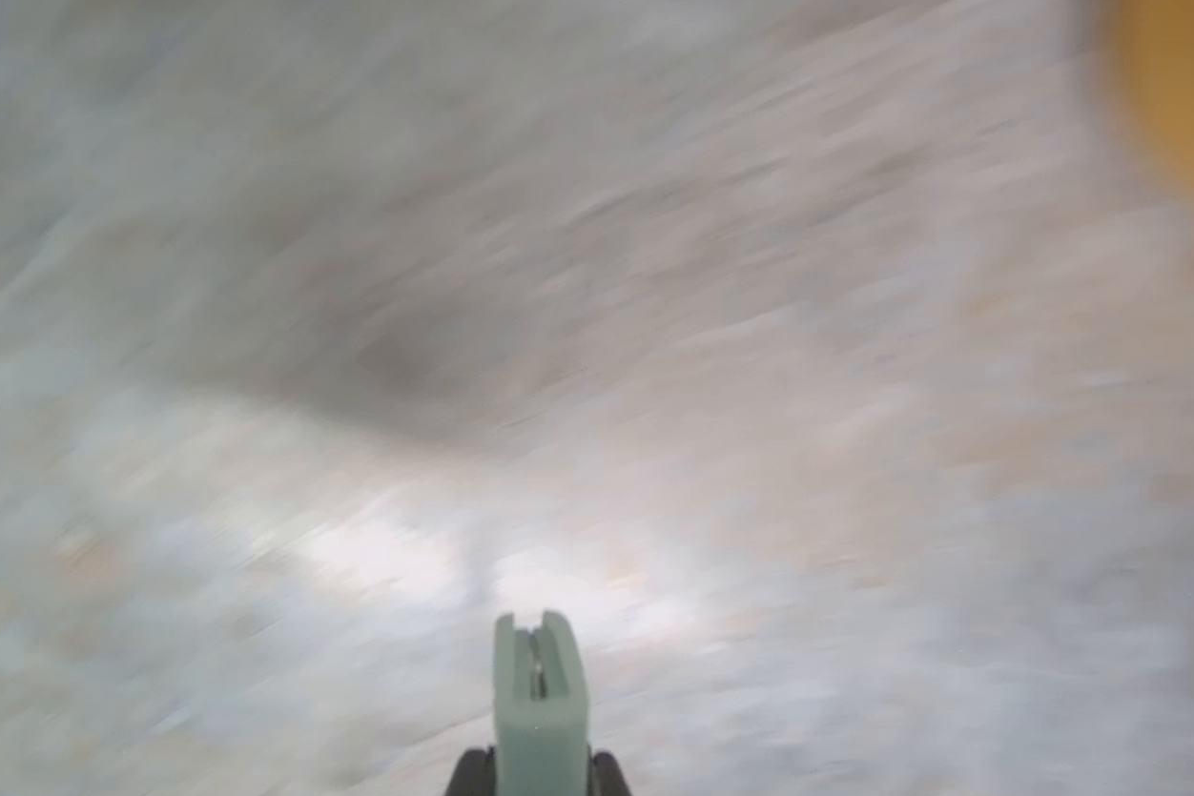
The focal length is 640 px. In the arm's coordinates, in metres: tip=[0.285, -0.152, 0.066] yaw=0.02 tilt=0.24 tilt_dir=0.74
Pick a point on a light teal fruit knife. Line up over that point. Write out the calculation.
Light teal fruit knife: at (539, 706)
Where the gripper would land: (510, 579)
Gap right in the image ~ -0.004 m
Gap up in the image ~ 0.026 m (as if seen from straight overhead; perspective puts the point's pixel below the landing spot)
Image right, in the arm's axes = (cos(yaw), sin(yaw)) = (cos(0.02), sin(0.02)) = (1.000, 0.020)
Image up, in the arm's axes = (-sin(yaw), cos(yaw)) = (-0.020, 1.000)
Move = gap right * image right + gap up * image up = -0.004 * (1.000, 0.020) + 0.026 * (-0.020, 1.000) = (-0.005, 0.026) m
Goal = tip + move = (0.285, -0.152) + (-0.005, 0.026) = (0.280, -0.126) m
Distance to move = sqrt((-0.005)**2 + 0.026**2) = 0.026 m
Lined up before the move (within 0.02 m)? 0.026 >= 0.02, so no
